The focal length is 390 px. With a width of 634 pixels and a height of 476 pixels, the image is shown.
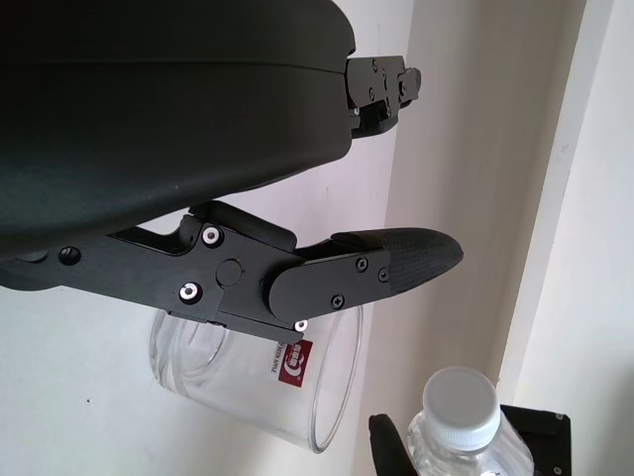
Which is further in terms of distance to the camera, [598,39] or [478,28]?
[478,28]

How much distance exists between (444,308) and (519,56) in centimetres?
35.2

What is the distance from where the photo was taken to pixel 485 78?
1.666 feet

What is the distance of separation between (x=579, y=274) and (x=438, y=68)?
332mm

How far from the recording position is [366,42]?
0.409 metres

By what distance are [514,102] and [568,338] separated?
325mm

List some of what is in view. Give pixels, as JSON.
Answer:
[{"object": "cup", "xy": [259, 368]}]

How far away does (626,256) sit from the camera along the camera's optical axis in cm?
49.1

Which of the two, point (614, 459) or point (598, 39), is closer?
point (598, 39)

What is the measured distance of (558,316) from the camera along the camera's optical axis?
52.3 cm

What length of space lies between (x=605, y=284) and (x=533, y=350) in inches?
5.00

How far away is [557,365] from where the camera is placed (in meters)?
0.534

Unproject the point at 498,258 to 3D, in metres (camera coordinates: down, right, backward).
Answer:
(0.031, 0.250, -0.530)

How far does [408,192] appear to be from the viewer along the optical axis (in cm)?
56.6

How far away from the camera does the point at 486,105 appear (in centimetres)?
51.1

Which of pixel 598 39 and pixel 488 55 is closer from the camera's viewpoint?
pixel 598 39

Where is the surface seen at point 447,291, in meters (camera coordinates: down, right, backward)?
(0.080, 0.190, -0.564)

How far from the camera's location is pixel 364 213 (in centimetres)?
48.9
